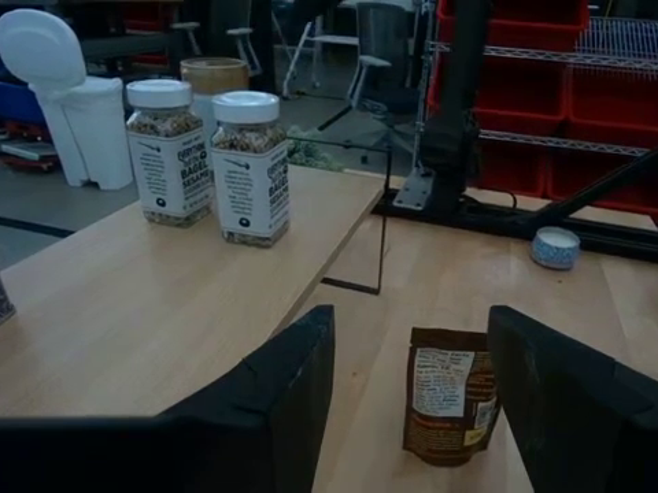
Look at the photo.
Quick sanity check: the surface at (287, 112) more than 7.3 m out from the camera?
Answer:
nope
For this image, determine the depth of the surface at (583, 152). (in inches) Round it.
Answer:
77 in
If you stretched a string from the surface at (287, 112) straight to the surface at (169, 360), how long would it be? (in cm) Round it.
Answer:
397 cm
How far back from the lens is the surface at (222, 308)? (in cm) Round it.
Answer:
28 cm
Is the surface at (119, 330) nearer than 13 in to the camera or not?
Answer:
yep
